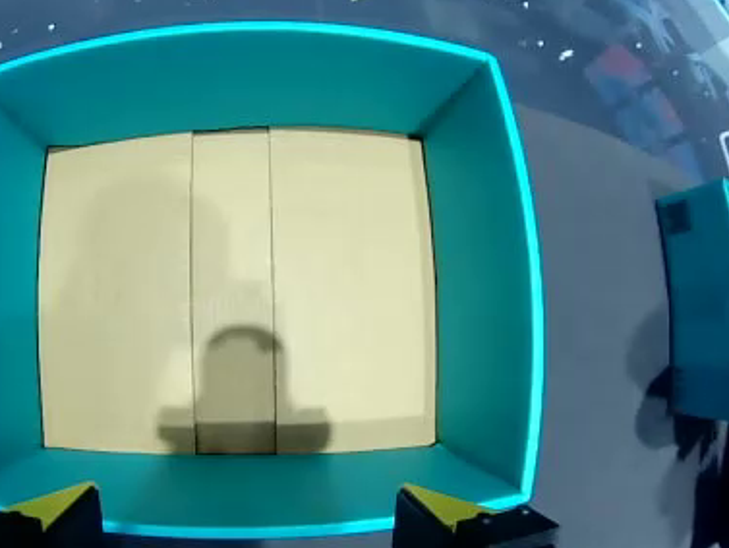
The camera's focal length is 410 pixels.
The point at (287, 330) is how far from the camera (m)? 0.325
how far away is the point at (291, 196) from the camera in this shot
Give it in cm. 34.2
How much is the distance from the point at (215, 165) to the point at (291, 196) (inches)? 2.8
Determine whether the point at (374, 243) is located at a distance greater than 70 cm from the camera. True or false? false
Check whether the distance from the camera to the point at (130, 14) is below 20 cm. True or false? false
